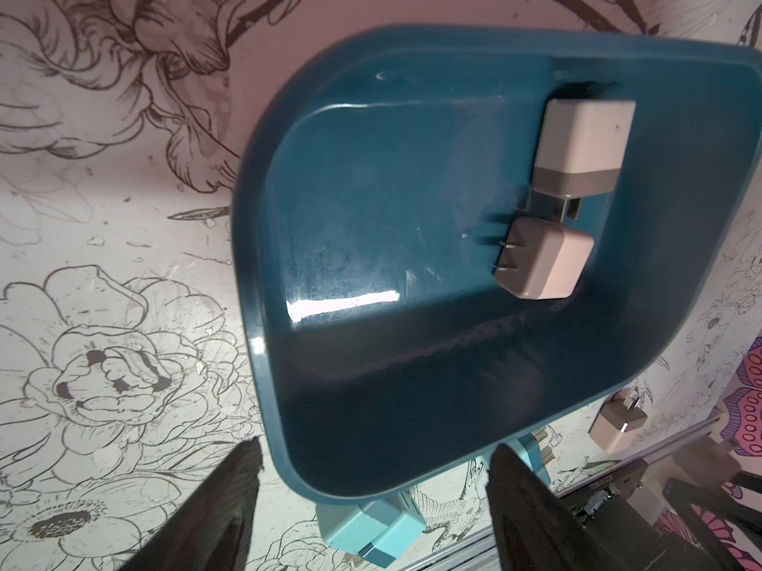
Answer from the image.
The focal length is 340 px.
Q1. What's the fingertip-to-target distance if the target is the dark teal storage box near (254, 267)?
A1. 6.1 centimetres

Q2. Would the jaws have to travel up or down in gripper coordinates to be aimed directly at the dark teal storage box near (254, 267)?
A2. up

